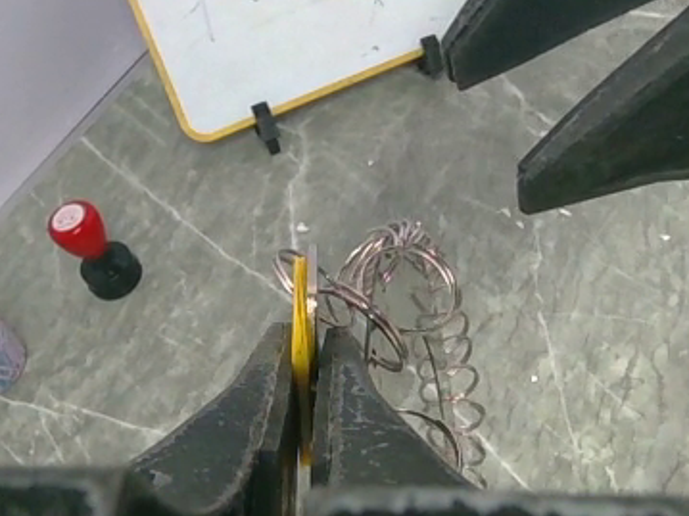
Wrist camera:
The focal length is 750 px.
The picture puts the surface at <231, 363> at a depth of 50.2 centimetres.
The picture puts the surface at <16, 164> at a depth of 66.9 centimetres.
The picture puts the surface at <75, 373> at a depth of 52.4 centimetres.
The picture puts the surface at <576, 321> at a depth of 46.7 centimetres.
